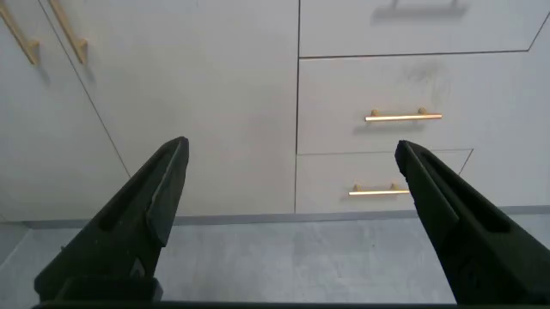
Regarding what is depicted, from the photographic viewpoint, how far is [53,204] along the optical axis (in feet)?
2.56

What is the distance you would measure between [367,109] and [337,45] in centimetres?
16.3

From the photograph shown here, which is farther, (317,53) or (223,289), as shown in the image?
(223,289)

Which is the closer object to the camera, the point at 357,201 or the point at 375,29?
the point at 375,29

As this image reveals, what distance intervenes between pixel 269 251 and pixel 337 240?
0.612 ft

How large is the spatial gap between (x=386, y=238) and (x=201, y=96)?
607mm

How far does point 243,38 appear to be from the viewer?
47.8 centimetres

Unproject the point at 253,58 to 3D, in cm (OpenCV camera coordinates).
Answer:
(-3.6, -16.9, 50.4)

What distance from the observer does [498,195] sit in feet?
2.73

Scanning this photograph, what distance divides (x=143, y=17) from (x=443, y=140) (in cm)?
67.3

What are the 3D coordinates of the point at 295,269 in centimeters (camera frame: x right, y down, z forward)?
(5.3, 29.5, 70.9)

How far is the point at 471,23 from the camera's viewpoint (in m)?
0.47

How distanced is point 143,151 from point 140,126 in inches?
2.82

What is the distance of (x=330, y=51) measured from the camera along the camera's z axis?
1.621ft

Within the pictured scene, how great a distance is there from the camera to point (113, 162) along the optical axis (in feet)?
2.20

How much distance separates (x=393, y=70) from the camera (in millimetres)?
525

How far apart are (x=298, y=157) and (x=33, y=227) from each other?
862mm

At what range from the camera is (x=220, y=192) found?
2.530 feet

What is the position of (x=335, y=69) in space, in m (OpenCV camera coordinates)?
(0.113, -0.154, 0.520)

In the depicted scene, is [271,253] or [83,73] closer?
[83,73]

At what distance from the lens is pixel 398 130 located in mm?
633
